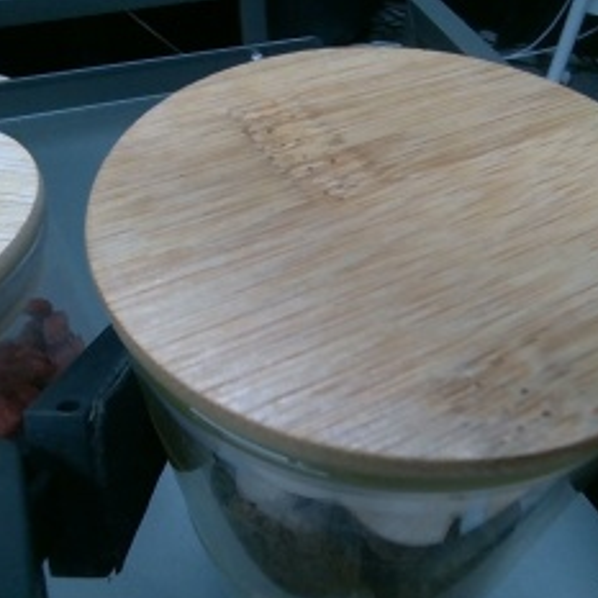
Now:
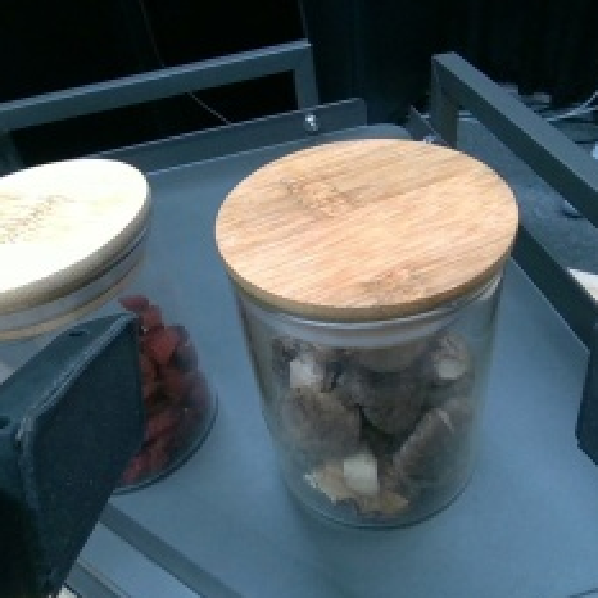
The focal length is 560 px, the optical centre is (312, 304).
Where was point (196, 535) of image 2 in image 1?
out of view
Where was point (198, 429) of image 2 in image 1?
hidden
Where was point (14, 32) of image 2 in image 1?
out of view
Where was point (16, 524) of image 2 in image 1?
on the gripper
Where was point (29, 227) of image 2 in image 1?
out of view
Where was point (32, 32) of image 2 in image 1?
out of view
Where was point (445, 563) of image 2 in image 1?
out of view
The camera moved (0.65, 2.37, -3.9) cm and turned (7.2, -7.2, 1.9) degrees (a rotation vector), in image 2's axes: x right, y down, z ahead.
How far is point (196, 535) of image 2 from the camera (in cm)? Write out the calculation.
Match in image 1: out of view, so can't triangulate
Depth by eye: about 16.6 cm
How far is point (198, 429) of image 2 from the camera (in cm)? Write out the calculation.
Match in image 1: hidden, so can't triangulate
Depth by eye: about 18.8 cm
